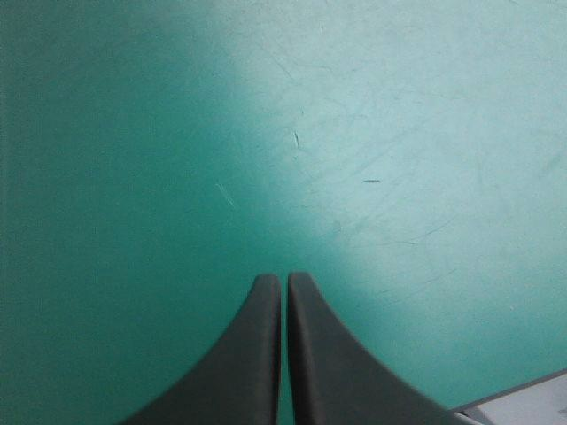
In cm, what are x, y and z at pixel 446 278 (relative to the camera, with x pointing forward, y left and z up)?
(24.1, -9.1, -4.8)

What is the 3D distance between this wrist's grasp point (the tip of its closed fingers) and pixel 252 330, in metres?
0.04

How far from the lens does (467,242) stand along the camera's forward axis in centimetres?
24.3

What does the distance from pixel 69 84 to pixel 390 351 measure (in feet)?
0.79

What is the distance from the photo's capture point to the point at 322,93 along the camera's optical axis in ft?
0.84

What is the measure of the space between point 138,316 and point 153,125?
0.11 metres

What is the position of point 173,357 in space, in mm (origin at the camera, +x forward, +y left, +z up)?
(244, 59, -93)

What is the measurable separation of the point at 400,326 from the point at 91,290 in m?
0.17

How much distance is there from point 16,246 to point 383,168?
21.6 centimetres

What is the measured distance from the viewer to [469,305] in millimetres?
239

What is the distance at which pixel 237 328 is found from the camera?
0.285 ft

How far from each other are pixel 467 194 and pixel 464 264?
1.52 inches

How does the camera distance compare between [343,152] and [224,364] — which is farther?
[343,152]

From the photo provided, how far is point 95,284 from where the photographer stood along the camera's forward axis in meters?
0.25

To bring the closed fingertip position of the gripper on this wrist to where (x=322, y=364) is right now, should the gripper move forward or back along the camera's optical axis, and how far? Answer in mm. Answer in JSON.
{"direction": "back", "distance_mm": 46}

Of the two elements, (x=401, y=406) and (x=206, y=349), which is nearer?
(x=401, y=406)

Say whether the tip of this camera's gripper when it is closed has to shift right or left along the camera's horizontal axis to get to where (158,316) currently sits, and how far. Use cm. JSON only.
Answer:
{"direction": "left", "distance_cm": 7.0}

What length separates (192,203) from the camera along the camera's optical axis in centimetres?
25.4

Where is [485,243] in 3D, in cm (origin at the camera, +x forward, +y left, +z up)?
(24.2, -11.3, -2.9)

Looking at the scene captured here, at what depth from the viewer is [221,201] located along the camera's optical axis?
0.25 m

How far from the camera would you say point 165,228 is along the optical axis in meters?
0.25

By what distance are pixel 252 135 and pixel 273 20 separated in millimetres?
71

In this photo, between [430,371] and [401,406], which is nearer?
[401,406]

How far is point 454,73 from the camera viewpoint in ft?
0.83

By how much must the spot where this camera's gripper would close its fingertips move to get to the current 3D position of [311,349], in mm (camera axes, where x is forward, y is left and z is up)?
(-41, -4, 3)
